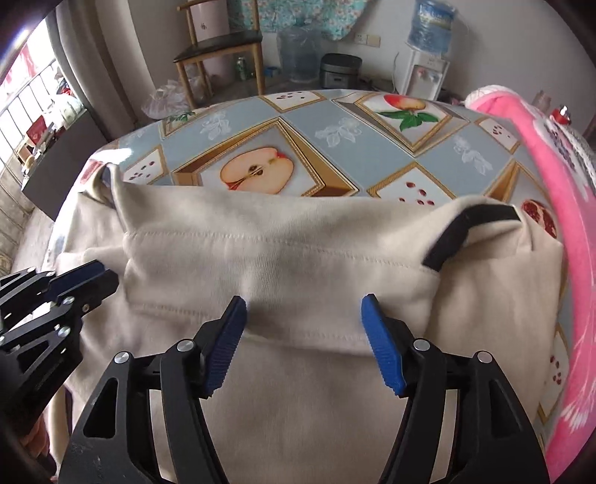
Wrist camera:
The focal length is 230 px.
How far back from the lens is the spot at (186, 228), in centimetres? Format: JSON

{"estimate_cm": 13.2}

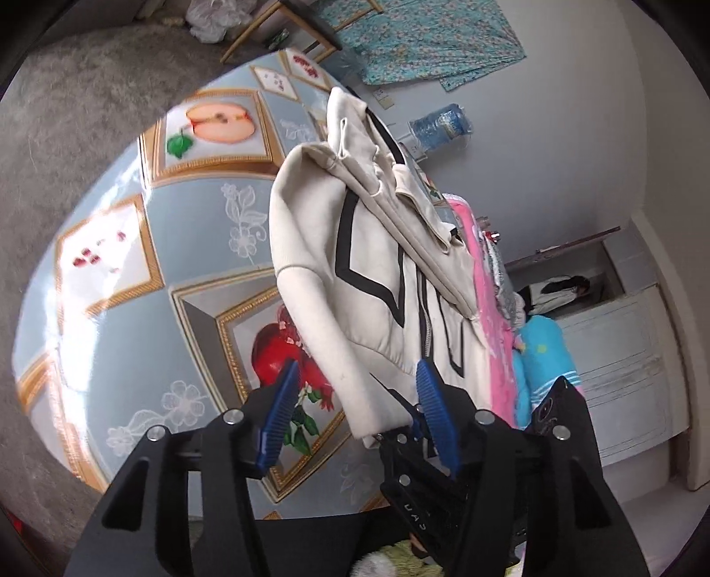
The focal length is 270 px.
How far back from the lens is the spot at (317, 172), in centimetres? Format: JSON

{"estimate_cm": 24.4}

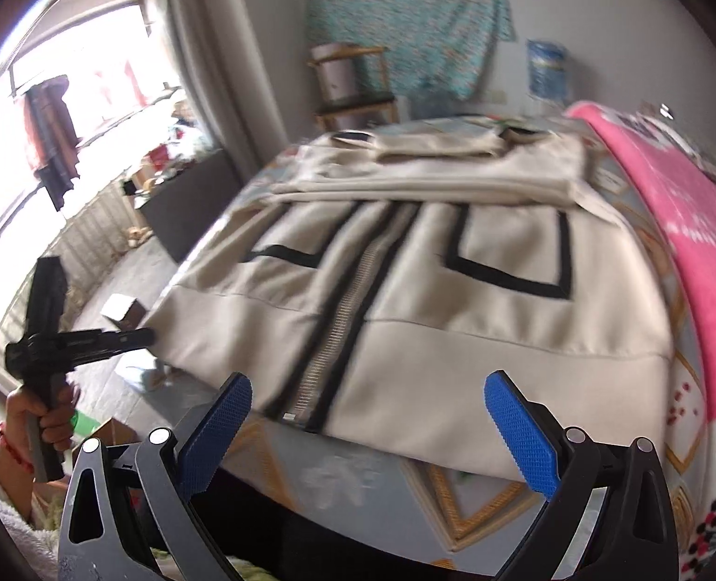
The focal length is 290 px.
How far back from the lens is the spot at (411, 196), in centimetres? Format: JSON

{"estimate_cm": 31.3}

